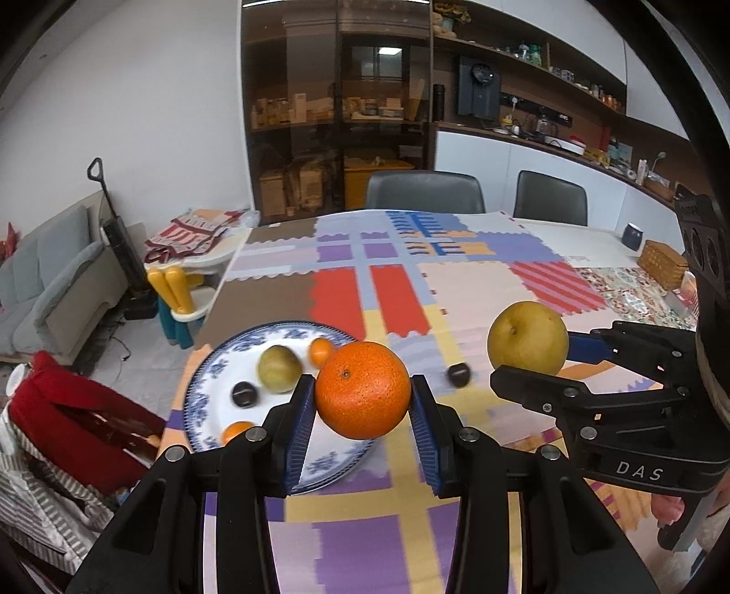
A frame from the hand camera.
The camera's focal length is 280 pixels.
In camera coordinates, the point at x=317, y=447 has a depth of 9.1 inches.
The estimated depth of the point at x=433, y=384 from the camera is 11.5 inches.
The point at x=135, y=346 appears at a camera distance of 50.4 inches.
Of the point at x=509, y=166 and the point at x=384, y=156, the more distant from the viewpoint is the point at x=384, y=156.
In this photo, of the point at x=370, y=534 and the point at x=147, y=185, the one closer to the camera is the point at x=370, y=534.
The distance of the point at x=509, y=166 from the point at x=317, y=447 is about 55.4 inches.
The point at x=433, y=384 and the point at x=135, y=346 sit about 69.3 inches from each other.
